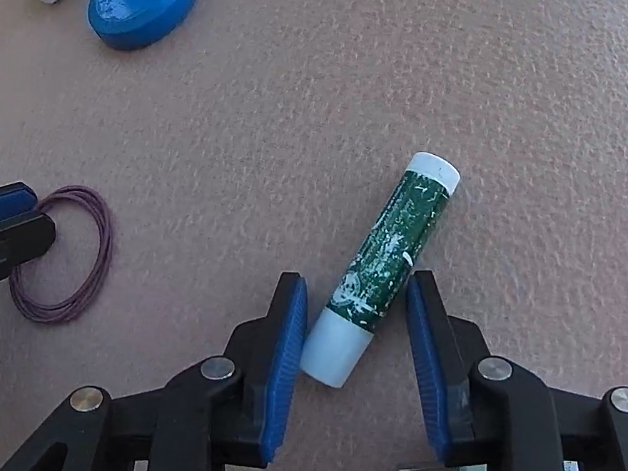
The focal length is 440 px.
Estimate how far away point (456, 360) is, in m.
0.081
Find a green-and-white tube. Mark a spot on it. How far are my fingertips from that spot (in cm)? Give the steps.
Where the fingertips would meet: at (358, 294), depth ≈ 12.9 cm
Green-and-white tube: at (398, 247), depth ≈ 11.8 cm
Ahead = object depth - fingertip depth = 11.8 - 12.9 = -1.1 cm
Right of the fingertips ≈ 1.1 cm
Down from the fingertips ≈ -1.6 cm
Distance = √(ahead² + right² + down²) = √((-1.1)² + 1.1² + (-1.6)²) = 2.2 cm
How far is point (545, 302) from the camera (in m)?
0.122
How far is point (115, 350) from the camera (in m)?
0.124
